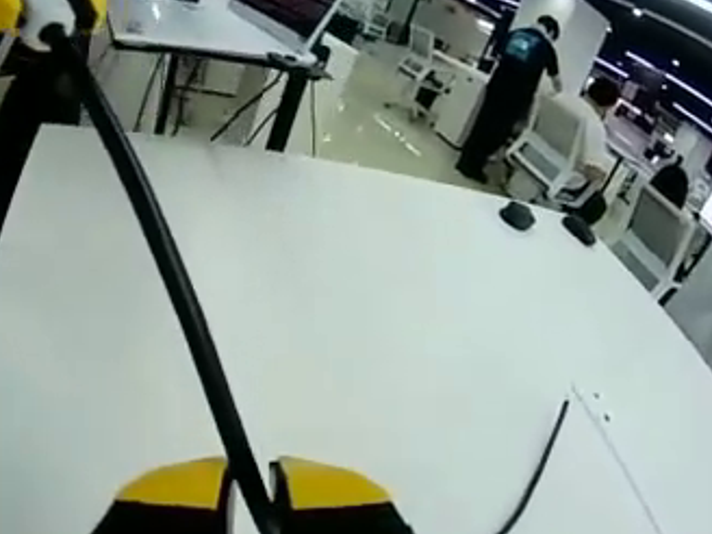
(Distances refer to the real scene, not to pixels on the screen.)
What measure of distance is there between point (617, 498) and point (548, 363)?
0.611ft

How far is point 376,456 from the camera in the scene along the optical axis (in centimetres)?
30.9

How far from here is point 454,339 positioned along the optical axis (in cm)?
46.3

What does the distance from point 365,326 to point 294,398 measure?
0.391 feet

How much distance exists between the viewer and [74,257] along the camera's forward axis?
328 mm

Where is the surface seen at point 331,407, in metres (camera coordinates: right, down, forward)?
(-0.016, 0.104, 0.329)

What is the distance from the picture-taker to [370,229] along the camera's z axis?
0.577 metres

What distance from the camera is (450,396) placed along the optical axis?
15.45 inches

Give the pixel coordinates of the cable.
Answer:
(166,255)

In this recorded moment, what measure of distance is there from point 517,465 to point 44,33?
42.5 centimetres

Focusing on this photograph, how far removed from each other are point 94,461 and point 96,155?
38.0cm

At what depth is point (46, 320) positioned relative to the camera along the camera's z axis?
268 mm

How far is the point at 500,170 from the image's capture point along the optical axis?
3.877 meters

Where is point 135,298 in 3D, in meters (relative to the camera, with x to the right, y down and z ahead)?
(-0.170, 0.026, 0.326)

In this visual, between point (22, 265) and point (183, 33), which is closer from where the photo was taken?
point (22, 265)

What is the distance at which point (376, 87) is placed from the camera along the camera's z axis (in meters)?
4.769

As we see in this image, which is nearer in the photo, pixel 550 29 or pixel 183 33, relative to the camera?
pixel 183 33

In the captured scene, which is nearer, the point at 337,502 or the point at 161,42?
the point at 337,502
